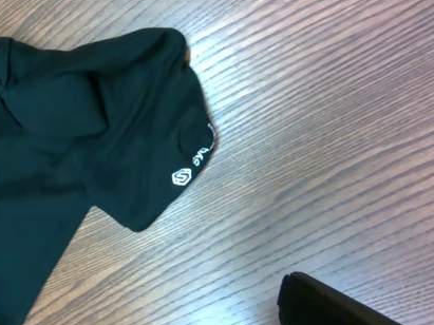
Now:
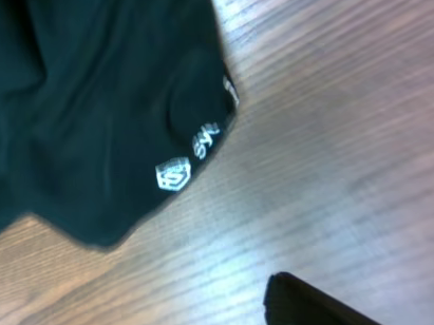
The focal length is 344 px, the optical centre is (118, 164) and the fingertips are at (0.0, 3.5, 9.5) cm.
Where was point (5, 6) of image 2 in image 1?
[91, 90]
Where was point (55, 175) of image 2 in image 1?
[109, 184]
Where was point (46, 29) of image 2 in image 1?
[111, 100]
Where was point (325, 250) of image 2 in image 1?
[267, 237]
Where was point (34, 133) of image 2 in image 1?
[99, 157]
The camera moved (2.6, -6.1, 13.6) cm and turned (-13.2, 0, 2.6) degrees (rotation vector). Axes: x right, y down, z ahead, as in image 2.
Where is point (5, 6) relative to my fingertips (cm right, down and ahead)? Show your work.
Same point in image 1: (91, 90)
Lens distortion: small
Corrected for the turn = (91, 90) rotated by (13.2, 0, -2.6) degrees = (83, 3)
Disparity in x = 83 - 5 = 78 px
Pixels from centre = 83 - 118 = -35 px
Depth = (focal length · move right - pixels from centre · move ahead) / disparity = (344 · 2.6 - (-35) · 13.6) / 78 = (894.4 - (-476)) / 78 = 1370.4 / 78 = 17.6 cm
Right of the camera = (x - centre x) · depth / focal length = (5 - 118) · 17.6 / 344 = -5.8 cm
Down from the camera = (y - centre y) · depth / focal length = (6 - 164) · 17.6 / 344 = -8.1 cm
From the fingertips = (right, down, depth) - fingertips = (-5.8, -8.1, 17.6) - (0.0, 3.5, 9.5) = (-5.8, -11.6, 8.1) cm
Between the fingers? no
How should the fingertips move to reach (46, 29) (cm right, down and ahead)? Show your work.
Same point in image 1: (111, 100)
Lens distortion: small
Corrected for the turn = (111, 100) rotated by (13.2, 0, -2.6) degrees = (105, 13)
Disparity in x = 105 - 46 = 59 px
Pixels from centre = 105 - 118 = -13 px
Depth = (focal length · move right - pixels from centre · move ahead) / disparity = (344 · 2.6 - (-13) · 13.6) / 59 = (894.4 - (-176.8)) / 59 = 1071.2 / 59 = 18.2 cm
Right of the camera = (x - centre x) · depth / focal length = (46 - 118) · 18.2 / 344 = -3.8 cm
Down from the camera = (y - centre y) · depth / focal length = (29 - 164) · 18.2 / 344 = -7.1 cm
From the fingertips = (right, down, depth) - fingertips = (-3.8, -7.1, 18.2) - (0.0, 3.5, 9.5) = (-3.8, -10.6, 8.7) cm
Between the fingers? no
